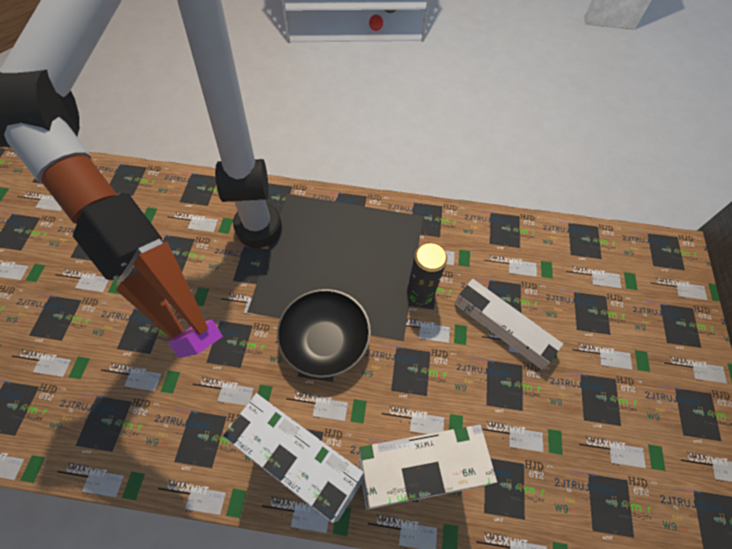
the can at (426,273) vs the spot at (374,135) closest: The can at (426,273)
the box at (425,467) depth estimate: 51.9 cm
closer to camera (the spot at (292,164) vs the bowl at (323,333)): The bowl at (323,333)
